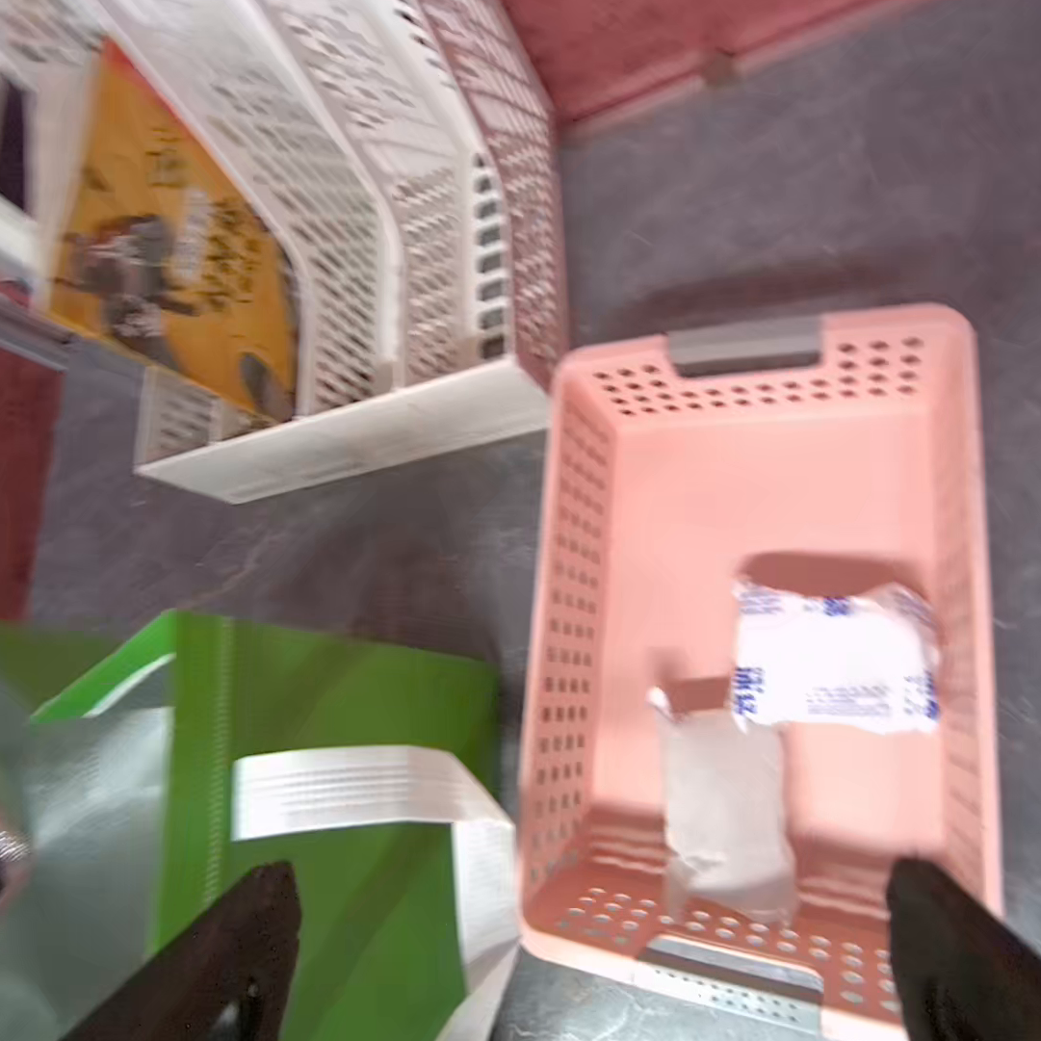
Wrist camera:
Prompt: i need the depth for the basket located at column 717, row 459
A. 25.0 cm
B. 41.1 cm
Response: B.

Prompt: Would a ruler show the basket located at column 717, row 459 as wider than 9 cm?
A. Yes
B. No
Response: A.

